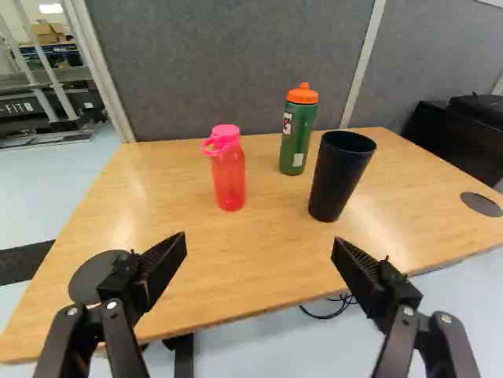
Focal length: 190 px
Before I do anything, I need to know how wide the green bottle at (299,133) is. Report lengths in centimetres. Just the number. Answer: 7.0
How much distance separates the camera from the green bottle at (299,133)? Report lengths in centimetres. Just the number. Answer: 44.7
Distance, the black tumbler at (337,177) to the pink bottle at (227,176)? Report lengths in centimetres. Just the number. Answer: 20.1
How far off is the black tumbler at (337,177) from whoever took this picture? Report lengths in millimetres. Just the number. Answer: 320
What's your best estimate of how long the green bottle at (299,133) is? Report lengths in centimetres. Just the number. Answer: 21.9
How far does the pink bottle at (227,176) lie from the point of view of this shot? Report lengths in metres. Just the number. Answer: 0.364
